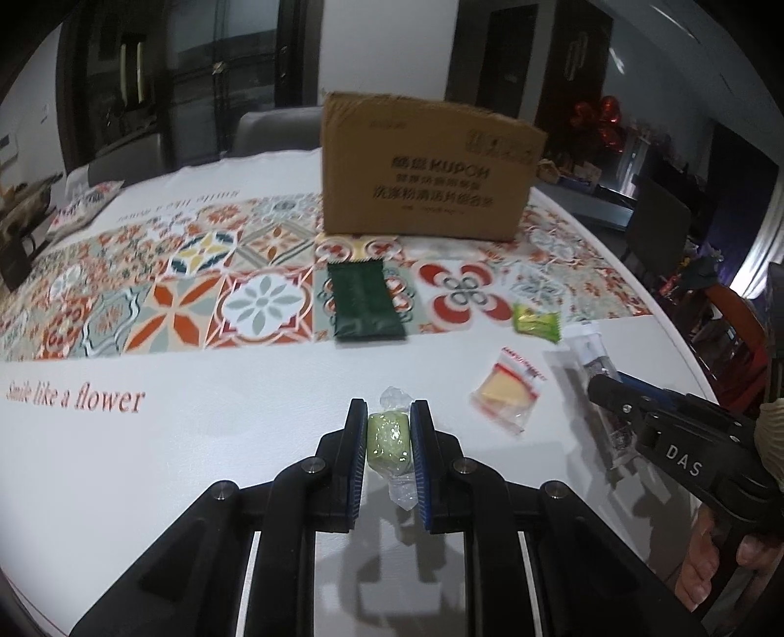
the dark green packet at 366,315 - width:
0.045 m.
